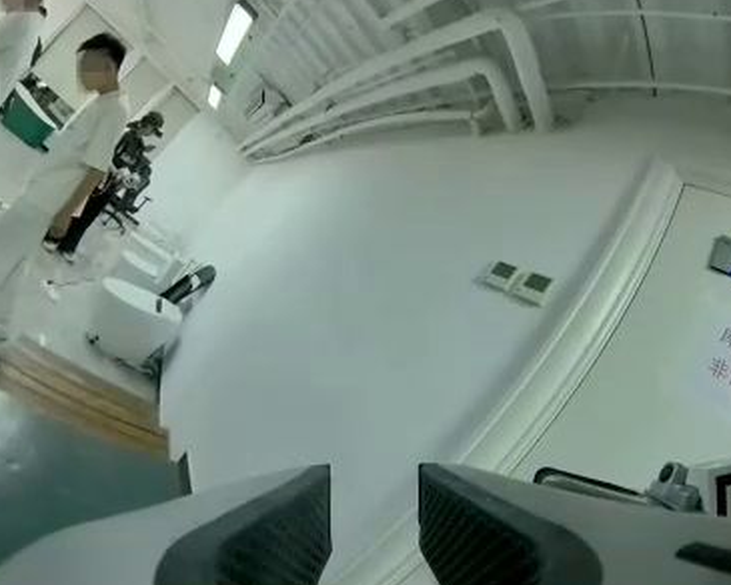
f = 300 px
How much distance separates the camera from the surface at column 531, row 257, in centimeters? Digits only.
79.8

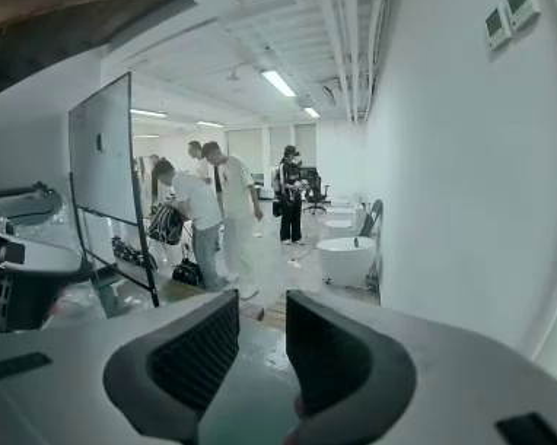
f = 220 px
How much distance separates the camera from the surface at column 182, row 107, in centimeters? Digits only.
350.8

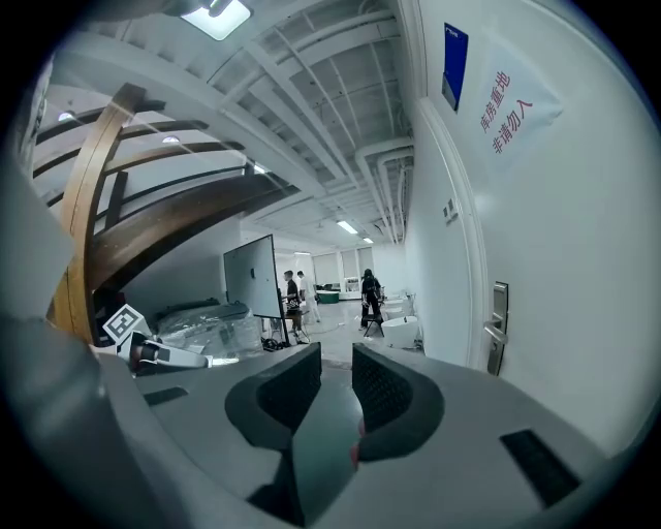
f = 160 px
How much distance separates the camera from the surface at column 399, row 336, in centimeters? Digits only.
256.0

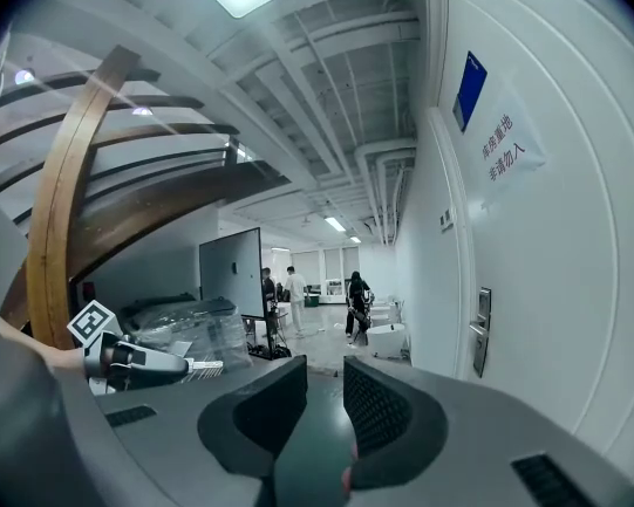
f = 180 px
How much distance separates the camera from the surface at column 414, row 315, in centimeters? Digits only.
229.9

